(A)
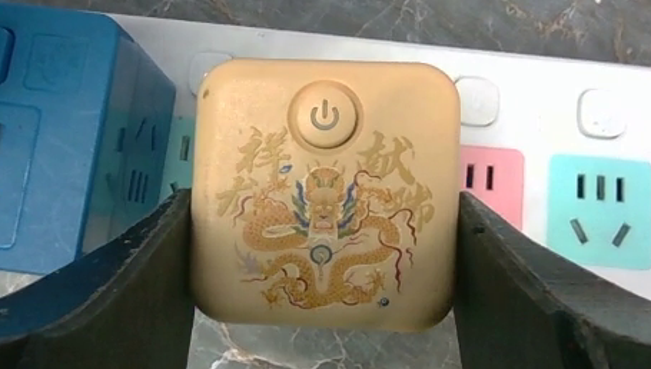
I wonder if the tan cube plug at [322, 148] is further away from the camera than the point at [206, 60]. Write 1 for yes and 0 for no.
0
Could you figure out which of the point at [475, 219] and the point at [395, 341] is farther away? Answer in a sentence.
Of the point at [475, 219] and the point at [395, 341], the more remote from the camera is the point at [395, 341].
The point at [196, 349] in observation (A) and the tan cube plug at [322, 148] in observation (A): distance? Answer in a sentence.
A straight line from the point at [196, 349] in observation (A) to the tan cube plug at [322, 148] in observation (A) would be 119 millimeters long.
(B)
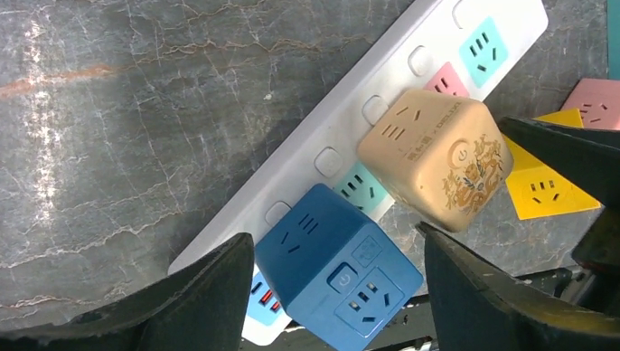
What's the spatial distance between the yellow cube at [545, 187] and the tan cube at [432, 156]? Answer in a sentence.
The segment joining the yellow cube at [545, 187] and the tan cube at [432, 156] has a length of 150 millimeters.
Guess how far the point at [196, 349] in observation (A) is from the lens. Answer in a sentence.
The distance between the lens and the point at [196, 349] in observation (A) is 218 millimeters.
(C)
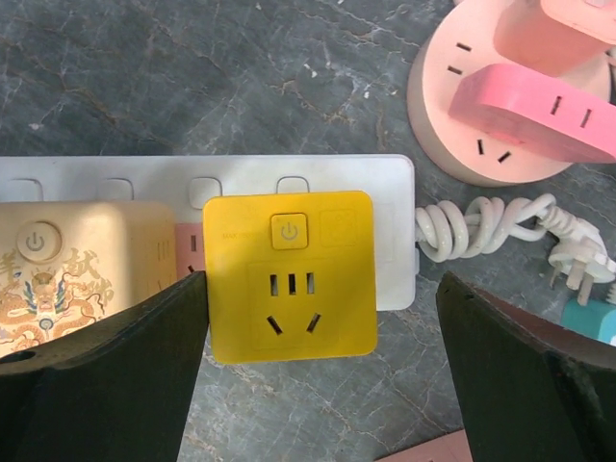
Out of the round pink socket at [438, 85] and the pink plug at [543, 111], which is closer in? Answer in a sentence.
In this photo, of the round pink socket at [438, 85] and the pink plug at [543, 111], the one closer to the camera is the pink plug.
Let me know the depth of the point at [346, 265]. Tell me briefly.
The depth of the point at [346, 265] is 145 millimeters.
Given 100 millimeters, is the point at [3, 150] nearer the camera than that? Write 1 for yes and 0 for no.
0
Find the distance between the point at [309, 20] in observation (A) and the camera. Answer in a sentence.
Relative to the camera, the point at [309, 20] in observation (A) sits at a depth of 229 millimeters.
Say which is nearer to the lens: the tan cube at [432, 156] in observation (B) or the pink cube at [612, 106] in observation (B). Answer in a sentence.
Comparing the tan cube at [432, 156] in observation (B) and the pink cube at [612, 106] in observation (B), the smaller distance from the camera belongs to the tan cube.
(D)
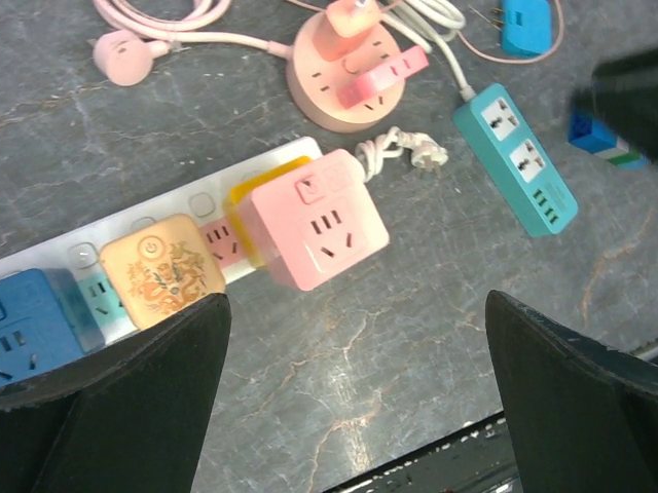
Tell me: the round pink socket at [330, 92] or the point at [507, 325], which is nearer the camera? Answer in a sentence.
Depth-wise, of the round pink socket at [330, 92] and the point at [507, 325], the nearer is the point at [507, 325].
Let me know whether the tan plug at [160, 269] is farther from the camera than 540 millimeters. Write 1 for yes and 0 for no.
0
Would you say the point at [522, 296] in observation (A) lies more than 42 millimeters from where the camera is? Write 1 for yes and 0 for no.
1
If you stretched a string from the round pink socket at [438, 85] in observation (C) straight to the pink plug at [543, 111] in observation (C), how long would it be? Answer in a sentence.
A straight line from the round pink socket at [438, 85] in observation (C) to the pink plug at [543, 111] in observation (C) would be 66 millimeters long.
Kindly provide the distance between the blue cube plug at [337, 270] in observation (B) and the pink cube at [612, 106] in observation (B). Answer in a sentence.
The distance separating the blue cube plug at [337, 270] in observation (B) and the pink cube at [612, 106] in observation (B) is roughly 288 millimeters.
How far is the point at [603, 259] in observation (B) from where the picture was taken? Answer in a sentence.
The scene depth at the point at [603, 259] in observation (B) is 181 millimeters.
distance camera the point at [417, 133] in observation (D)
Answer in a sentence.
The distance between the lens and the point at [417, 133] in observation (D) is 423 millimeters.
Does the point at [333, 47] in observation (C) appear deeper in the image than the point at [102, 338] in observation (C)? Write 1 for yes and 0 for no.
1
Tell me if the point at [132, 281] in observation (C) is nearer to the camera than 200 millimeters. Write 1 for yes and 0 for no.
1
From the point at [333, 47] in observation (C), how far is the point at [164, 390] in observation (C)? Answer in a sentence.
The vector from the point at [333, 47] in observation (C) to the point at [164, 390] in observation (C) has a length of 195 millimeters.
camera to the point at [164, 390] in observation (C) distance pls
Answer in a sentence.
The distance from the camera to the point at [164, 390] in observation (C) is 109 millimeters.
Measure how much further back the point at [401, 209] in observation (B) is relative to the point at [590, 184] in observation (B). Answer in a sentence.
With the point at [590, 184] in observation (B) set to zero depth, the point at [401, 209] in observation (B) sits at 103 millimeters.
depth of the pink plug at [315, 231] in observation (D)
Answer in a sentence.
The pink plug at [315, 231] in observation (D) sits 233 millimeters from the camera.
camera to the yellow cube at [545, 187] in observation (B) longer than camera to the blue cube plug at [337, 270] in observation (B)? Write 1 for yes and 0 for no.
1
